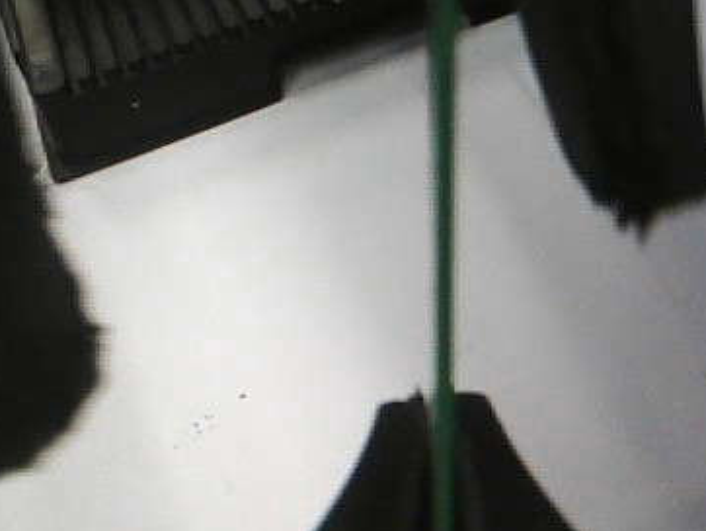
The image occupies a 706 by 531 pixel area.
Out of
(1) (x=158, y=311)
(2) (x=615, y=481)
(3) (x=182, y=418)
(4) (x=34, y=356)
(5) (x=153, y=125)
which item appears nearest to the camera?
(4) (x=34, y=356)

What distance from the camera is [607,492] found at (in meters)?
0.29

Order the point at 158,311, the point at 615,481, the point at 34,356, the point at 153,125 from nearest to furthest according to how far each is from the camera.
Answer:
the point at 34,356 → the point at 615,481 → the point at 158,311 → the point at 153,125

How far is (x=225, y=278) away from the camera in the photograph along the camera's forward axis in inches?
13.60

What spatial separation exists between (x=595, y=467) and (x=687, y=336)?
5.5 cm

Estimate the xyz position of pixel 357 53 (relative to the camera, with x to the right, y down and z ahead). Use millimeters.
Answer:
(2, -88, 394)

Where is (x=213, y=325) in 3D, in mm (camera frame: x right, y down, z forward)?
(-48, 20, 336)

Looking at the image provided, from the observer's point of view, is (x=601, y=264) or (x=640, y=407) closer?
(x=640, y=407)

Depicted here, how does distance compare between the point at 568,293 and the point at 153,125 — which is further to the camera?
the point at 153,125

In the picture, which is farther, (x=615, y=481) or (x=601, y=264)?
(x=601, y=264)

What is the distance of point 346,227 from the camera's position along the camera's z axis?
35.1cm

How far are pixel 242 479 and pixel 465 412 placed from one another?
8.26 inches

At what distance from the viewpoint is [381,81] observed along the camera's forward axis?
0.39 meters

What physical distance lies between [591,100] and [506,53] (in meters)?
0.31

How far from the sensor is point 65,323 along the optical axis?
10.0cm

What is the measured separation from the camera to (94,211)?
368 mm

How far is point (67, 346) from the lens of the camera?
0.10m

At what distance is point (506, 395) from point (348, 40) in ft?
0.55

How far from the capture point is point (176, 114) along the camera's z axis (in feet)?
1.23

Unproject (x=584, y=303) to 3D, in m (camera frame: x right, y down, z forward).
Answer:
(0.078, 0.013, 0.323)

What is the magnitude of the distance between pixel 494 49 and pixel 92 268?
7.03 inches

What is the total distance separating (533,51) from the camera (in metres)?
0.09

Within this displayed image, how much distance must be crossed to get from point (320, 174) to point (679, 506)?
0.17 meters
